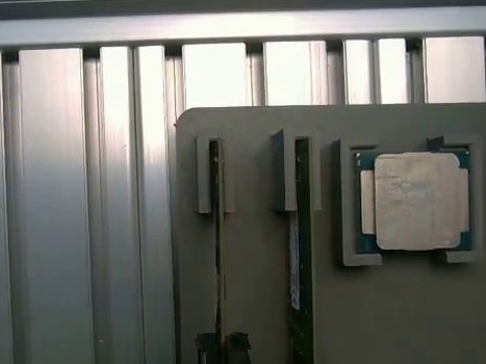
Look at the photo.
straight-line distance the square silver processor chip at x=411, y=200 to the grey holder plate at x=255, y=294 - 0.082 meters
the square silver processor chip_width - 0.044 meters
